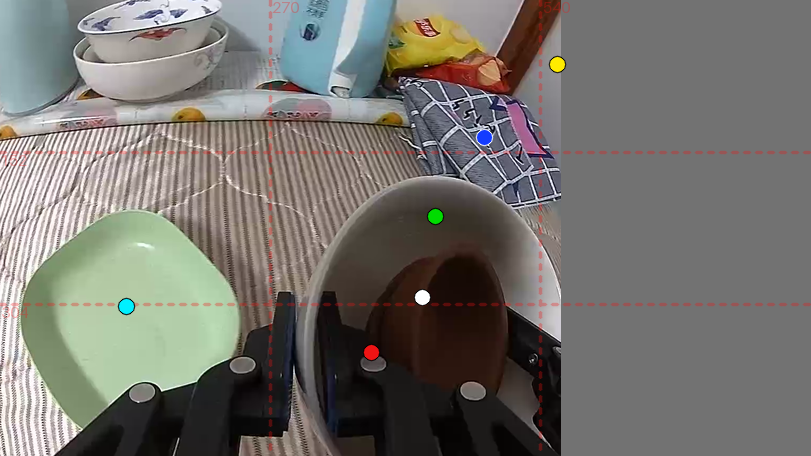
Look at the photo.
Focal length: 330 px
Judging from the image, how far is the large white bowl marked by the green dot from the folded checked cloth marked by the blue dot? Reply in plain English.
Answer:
About 33.6 centimeters, straight-line.
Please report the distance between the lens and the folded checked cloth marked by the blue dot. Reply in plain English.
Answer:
About 36.2 centimeters from the camera.
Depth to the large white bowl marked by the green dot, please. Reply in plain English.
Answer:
I'd say 12.4 centimeters.
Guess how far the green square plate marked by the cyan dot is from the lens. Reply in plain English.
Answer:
It's roughly 21.2 centimeters from the lens.
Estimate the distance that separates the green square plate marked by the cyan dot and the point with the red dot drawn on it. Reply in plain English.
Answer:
Just about 18.9 centimeters.
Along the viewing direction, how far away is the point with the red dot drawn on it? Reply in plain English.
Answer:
8.4 centimeters from the camera.
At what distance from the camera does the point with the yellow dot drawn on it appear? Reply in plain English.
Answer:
Its depth is about 40.4 centimeters.
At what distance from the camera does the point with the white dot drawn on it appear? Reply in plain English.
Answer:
8.9 centimeters from the camera.
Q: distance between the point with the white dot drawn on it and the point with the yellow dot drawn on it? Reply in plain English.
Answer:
About 68.8 centimeters, straight-line.
